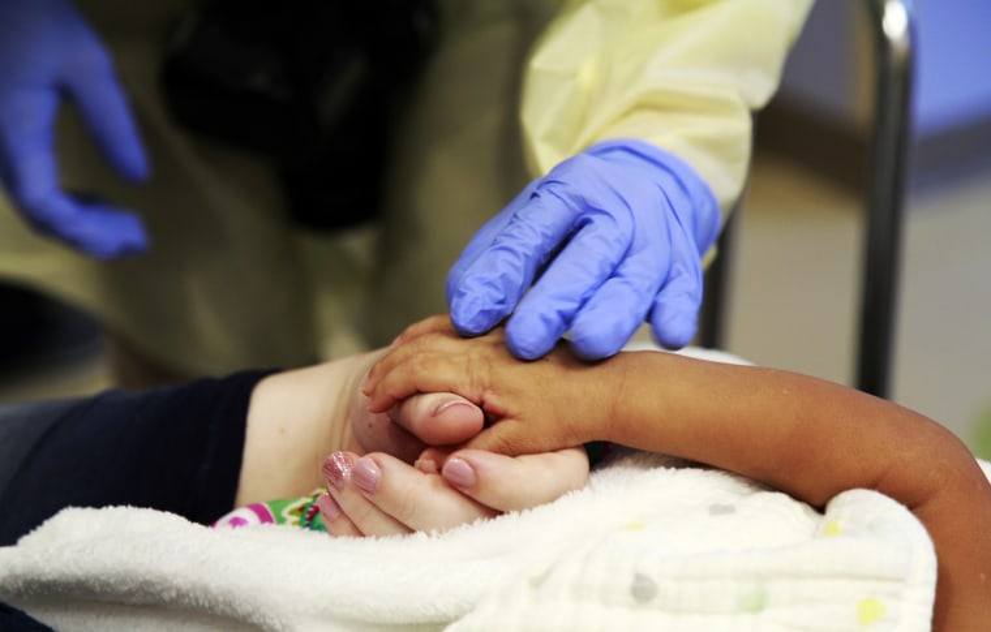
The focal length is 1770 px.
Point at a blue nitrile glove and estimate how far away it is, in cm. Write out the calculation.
Position in the image: (591, 256)
Edge pixels: (453, 316), (716, 203)
Size in pixels = sqrt((716 - 453)^2 + (316 - 203)^2) = 286 px
Real size: about 14.5 cm
Distance = focal length * real size / size in pixels = 1770 * 14.5 / 286 = 89.7 cm
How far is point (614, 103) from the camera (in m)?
1.070
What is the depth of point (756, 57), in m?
1.096
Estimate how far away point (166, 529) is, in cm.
81.9
